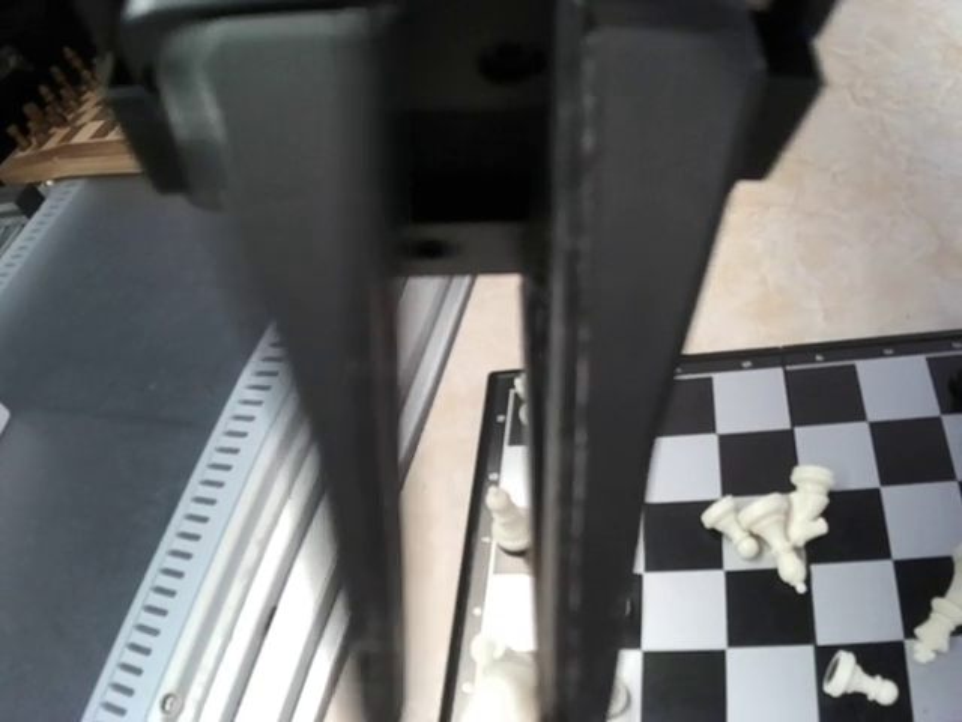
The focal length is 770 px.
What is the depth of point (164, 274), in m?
0.552
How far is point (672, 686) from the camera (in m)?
0.262
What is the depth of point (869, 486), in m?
0.284
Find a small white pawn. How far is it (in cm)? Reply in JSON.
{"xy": [813, 482], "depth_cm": 27.8}
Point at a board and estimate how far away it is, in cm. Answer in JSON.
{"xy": [723, 643], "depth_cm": 26.6}
